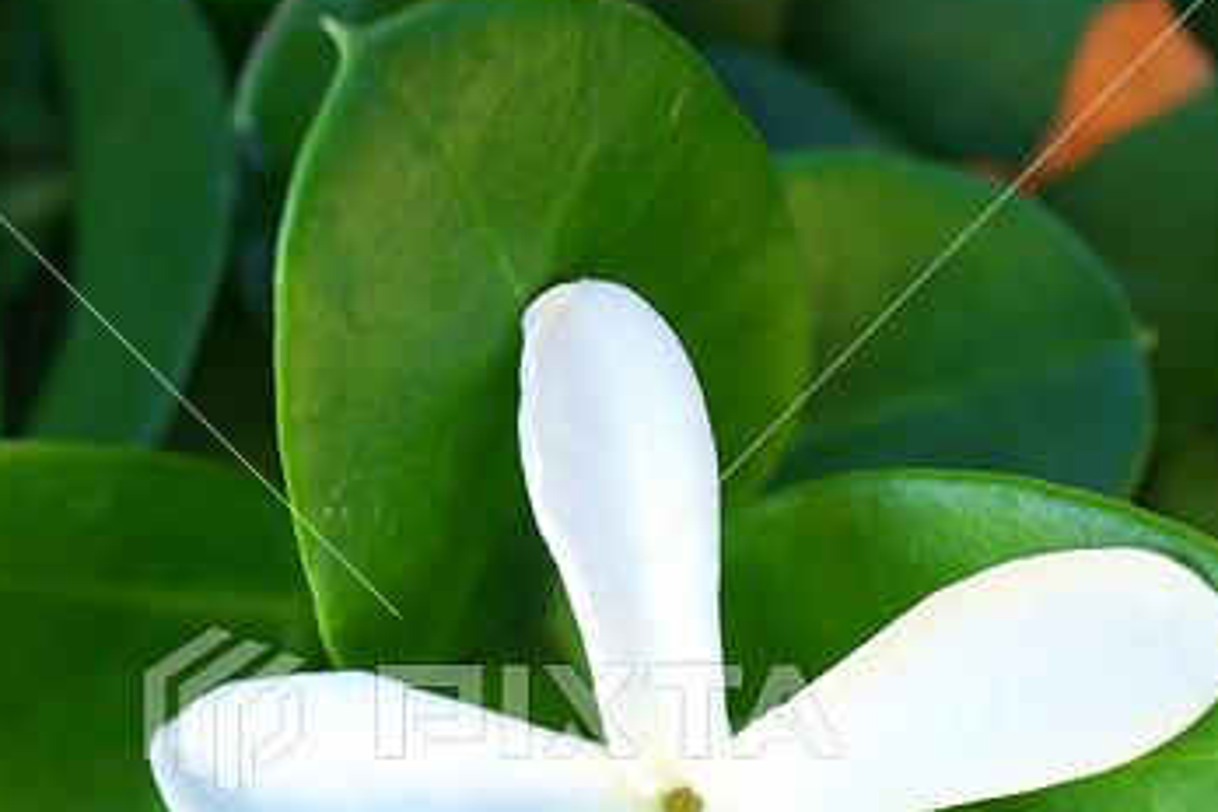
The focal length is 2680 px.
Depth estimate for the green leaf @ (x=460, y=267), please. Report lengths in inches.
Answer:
Around 5.2 in.
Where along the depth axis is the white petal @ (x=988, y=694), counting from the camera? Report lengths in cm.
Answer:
Around 13.1 cm.
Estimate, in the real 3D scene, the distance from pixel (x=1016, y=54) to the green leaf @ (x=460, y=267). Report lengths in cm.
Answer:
Around 6.6 cm.
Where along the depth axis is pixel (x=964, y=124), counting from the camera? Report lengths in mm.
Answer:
Around 184 mm.
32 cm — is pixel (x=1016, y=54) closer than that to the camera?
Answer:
Yep.
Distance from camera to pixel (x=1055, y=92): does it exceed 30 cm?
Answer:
Nope.
